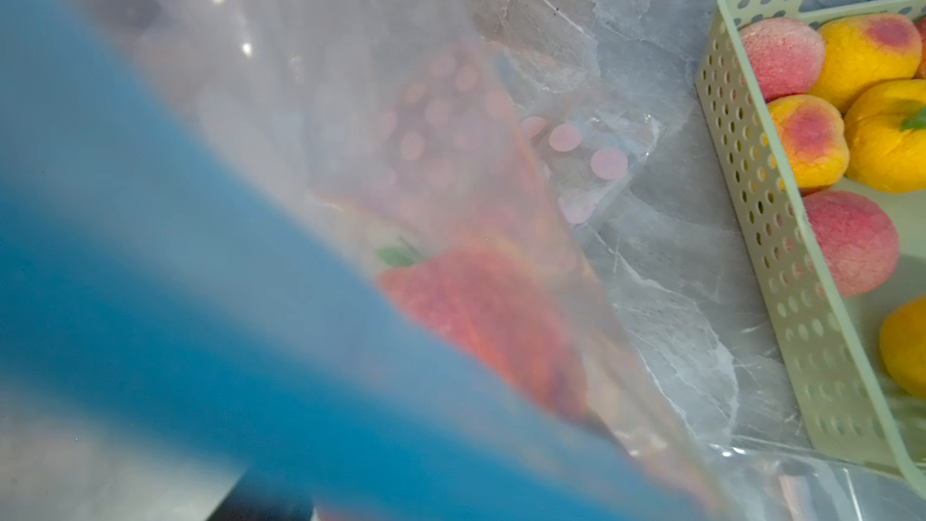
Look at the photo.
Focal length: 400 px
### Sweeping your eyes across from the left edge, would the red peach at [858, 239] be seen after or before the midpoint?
After.

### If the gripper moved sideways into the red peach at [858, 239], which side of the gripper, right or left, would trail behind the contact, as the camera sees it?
Left.

